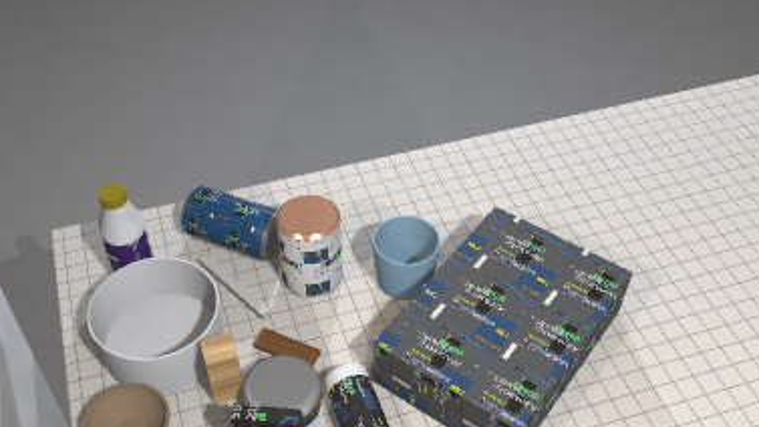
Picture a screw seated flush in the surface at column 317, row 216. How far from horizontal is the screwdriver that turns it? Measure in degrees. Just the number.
90

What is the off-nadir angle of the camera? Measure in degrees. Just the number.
45

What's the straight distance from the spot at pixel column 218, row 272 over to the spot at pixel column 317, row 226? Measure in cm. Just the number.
16

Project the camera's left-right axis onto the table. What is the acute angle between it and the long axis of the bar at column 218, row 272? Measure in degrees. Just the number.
45

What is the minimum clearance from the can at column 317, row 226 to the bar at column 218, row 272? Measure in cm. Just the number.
4

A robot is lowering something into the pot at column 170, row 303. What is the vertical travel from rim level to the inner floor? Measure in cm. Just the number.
6

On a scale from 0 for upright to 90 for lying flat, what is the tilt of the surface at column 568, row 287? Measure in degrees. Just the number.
90

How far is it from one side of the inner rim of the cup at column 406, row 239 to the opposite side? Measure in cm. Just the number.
7

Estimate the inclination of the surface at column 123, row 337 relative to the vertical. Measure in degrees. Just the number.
90

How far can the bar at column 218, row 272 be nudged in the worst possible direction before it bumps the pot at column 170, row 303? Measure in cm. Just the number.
3

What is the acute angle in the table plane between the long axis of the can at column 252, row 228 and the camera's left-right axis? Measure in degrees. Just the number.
23

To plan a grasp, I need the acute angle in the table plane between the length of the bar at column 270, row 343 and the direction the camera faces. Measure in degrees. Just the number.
66

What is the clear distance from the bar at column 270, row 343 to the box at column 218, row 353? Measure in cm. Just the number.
4

